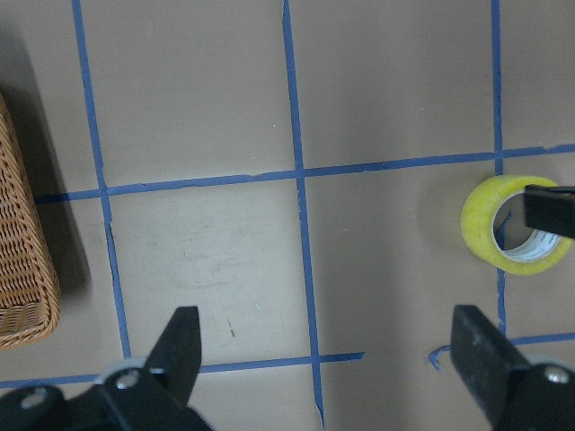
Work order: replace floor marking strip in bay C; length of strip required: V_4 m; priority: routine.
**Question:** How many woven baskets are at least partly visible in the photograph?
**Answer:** There is one woven basket partly visible.

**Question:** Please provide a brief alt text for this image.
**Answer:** Tape roll and wicker basket on a blue-lined grey surface

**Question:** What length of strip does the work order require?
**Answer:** The work order requires V_4 m of strip.

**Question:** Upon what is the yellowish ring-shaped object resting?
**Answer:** It is resting on a grey surface marked with blue lines.

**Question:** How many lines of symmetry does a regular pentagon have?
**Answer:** A regular pentagon has five lines of symmetry.

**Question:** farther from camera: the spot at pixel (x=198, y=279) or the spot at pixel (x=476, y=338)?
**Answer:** The spot at pixel (x=198, y=279)

